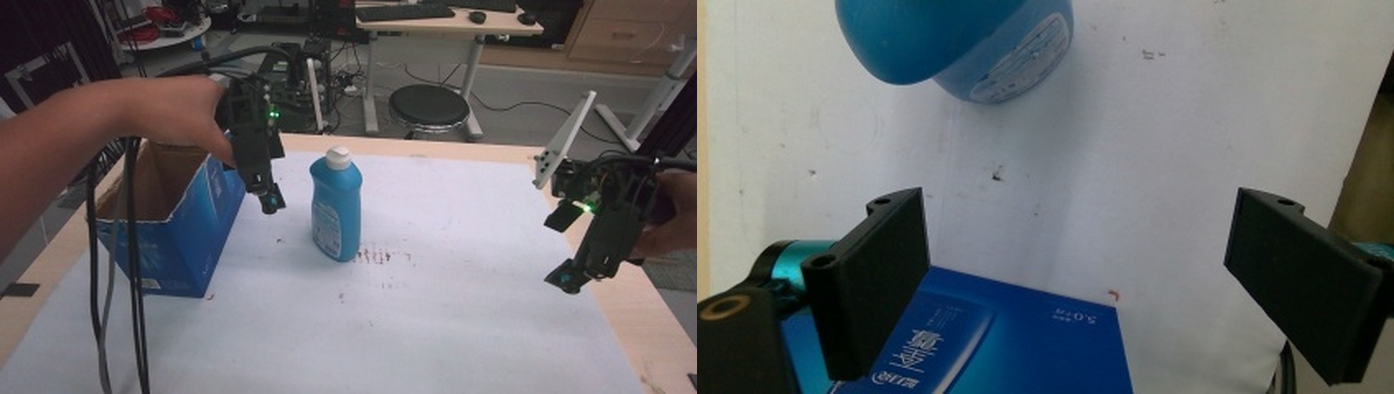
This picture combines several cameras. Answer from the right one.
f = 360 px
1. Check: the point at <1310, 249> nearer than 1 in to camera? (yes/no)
No.
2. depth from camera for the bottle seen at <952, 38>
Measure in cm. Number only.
11.5
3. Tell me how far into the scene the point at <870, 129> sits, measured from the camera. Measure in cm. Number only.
28.0
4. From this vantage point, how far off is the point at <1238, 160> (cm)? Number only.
26.2
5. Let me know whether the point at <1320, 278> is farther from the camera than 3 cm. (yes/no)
Yes.
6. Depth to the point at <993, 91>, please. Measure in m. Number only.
0.215
